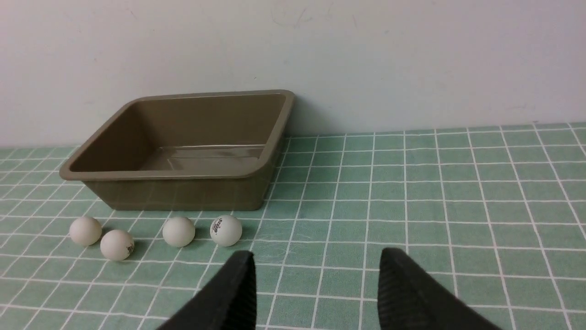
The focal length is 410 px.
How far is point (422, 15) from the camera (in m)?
0.577
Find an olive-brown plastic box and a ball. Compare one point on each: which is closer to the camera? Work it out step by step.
Olive-brown plastic box: at (181, 152), depth ~ 75.1 cm
Ball: at (226, 226), depth ~ 52.4 cm
Compare the depths: 52.4 < 75.1
Closer to the camera: ball
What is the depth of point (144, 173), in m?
0.550
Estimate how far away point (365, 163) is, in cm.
64.2
